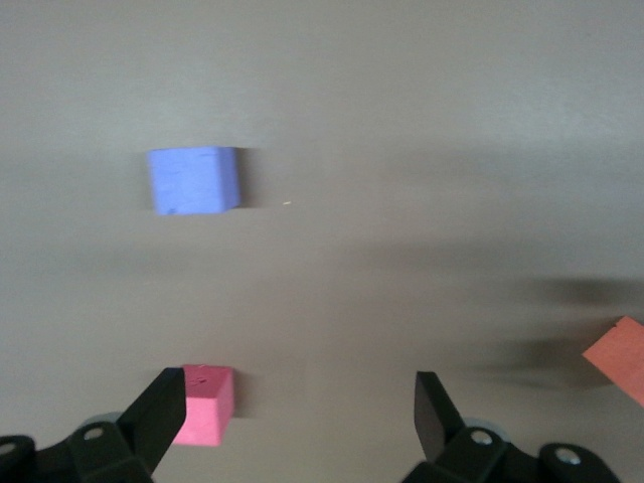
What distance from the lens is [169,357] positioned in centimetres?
45.8

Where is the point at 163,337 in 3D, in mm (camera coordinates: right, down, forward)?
(-188, 107, 451)

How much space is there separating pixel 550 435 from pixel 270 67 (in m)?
0.52

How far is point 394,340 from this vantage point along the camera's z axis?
1.442ft

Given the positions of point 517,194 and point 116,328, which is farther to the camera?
point 116,328

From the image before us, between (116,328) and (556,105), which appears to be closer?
(556,105)

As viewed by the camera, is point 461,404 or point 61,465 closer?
point 61,465

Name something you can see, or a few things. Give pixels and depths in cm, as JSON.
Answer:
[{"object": "orange block", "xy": [618, 358], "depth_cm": 39.5}, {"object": "purple cube", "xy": [192, 180], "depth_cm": 34.7}, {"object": "red-pink cube", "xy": [206, 405], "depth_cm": 40.4}]

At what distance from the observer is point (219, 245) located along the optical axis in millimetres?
419

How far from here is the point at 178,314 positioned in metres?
0.44

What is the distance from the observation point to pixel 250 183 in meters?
0.40

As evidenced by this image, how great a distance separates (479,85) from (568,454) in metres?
0.35

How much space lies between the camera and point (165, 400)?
0.13m

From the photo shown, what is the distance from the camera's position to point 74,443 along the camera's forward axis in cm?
10.1

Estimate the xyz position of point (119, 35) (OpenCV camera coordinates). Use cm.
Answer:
(-19.7, -20.1, 36.9)

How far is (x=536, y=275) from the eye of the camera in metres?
0.41

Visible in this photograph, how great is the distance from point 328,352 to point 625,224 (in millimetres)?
339

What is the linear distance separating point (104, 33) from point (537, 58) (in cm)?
41.0
